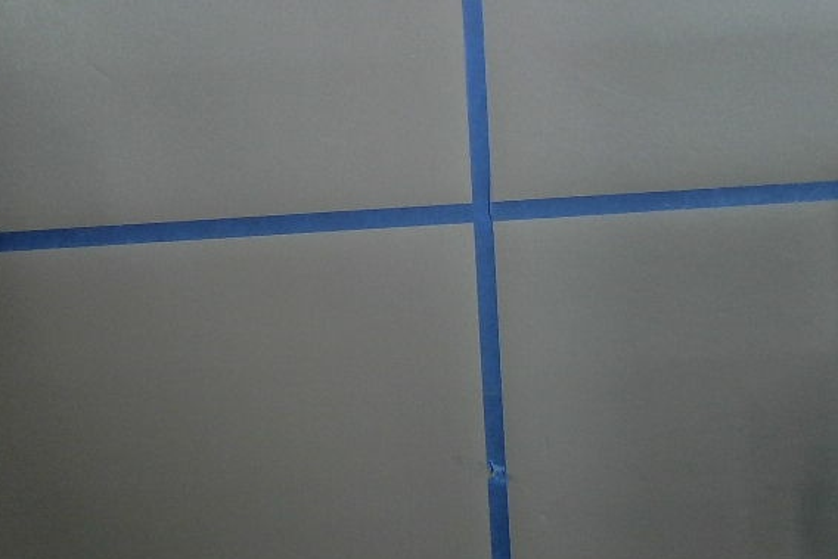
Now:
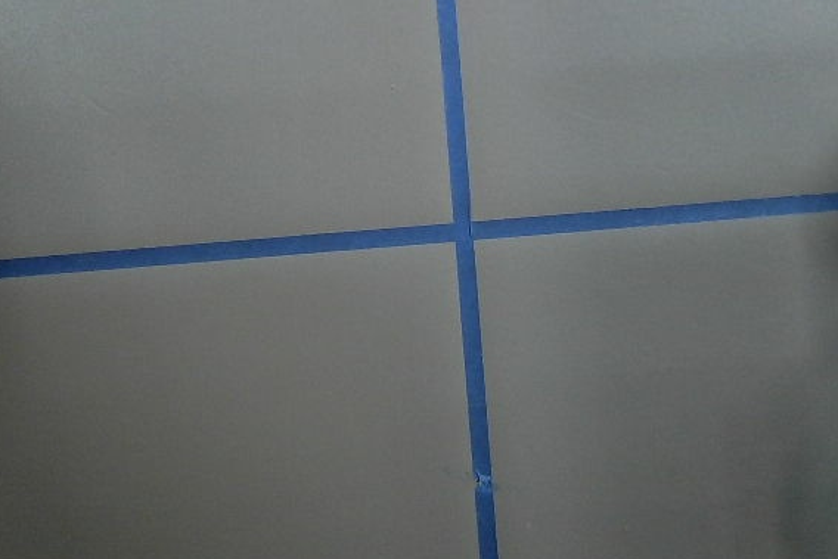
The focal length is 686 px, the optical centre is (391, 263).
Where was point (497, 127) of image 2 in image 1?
[521, 103]
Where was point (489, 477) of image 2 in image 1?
[502, 467]
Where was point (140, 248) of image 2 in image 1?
[144, 223]
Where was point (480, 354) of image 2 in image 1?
[496, 340]
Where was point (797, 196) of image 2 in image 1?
[833, 182]
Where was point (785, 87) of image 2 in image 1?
[825, 67]
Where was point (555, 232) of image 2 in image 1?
[578, 214]
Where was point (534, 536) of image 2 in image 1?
[548, 528]
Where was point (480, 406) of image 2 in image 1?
[495, 394]
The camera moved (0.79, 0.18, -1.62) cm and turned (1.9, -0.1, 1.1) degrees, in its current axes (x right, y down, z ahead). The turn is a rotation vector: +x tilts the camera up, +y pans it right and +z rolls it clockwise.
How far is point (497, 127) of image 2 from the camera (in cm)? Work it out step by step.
In image 1: (521, 103)
Lens distortion: small
Corrected for the turn = (521, 103) rotated by (-1.9, 0.1, -1.1) degrees = (518, 124)
Parallax in x = 518 - 497 = 21 px
Pixels from centre = 518 - 391 = 127 px
Depth = (focal length * move right - pixels from centre * move ahead) / parallax = (686 * 0.79 - 127 * (-1.62)) / 21 = (541.94 - (-205.74)) / 21 = 747.68 / 21 = 35.6 cm
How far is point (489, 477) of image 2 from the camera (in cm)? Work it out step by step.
In image 1: (502, 467)
Lens distortion: small
Corrected for the turn = (502, 467) rotated by (-1.9, 0.1, -1.1) degrees = (509, 490)
Parallax in x = 509 - 489 = 20 px
Pixels from centre = 509 - 391 = 118 px
Depth = (focal length * move right - pixels from centre * move ahead) / parallax = (686 * 0.79 - 118 * (-1.62)) / 20 = (541.94 - (-191.16)) / 20 = 733.1 / 20 = 36.7 cm
